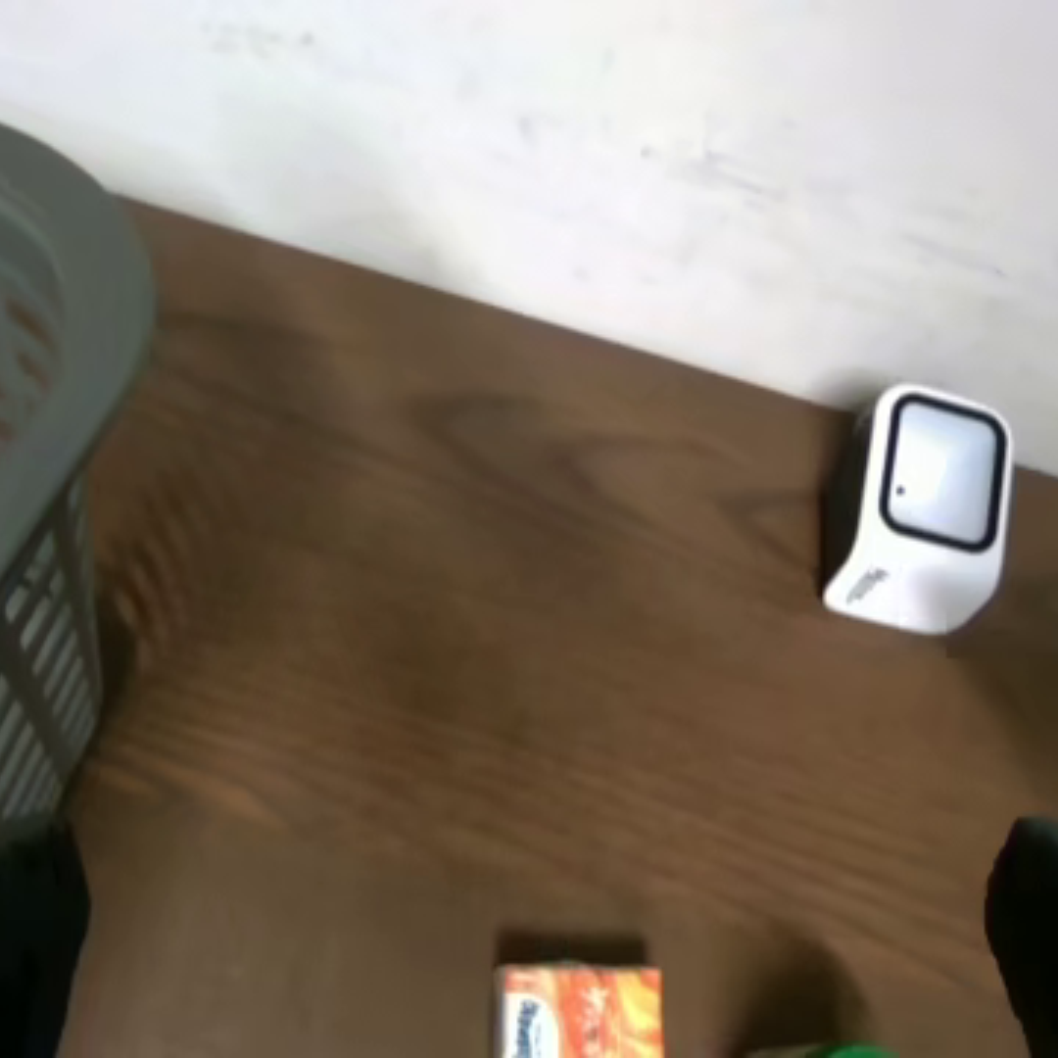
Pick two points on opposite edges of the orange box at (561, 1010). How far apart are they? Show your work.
True size ≈ 7.0 cm
Opposite edges: (501, 1010), (659, 1010)
Apparent size = 659 − 501 = 158 px
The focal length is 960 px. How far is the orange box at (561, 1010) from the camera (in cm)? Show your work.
Distance = focal length × true size ÷ apparent size = 960 × 7.0 ÷ 158 = 42.5 cm
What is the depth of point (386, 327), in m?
0.60
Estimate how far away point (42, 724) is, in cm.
34.9
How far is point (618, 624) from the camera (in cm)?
53.6
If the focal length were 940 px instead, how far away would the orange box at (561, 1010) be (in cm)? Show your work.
Distance = focal length × true size ÷ apparent size = 940 × 7.0 ÷ 158 = 41.6 cm
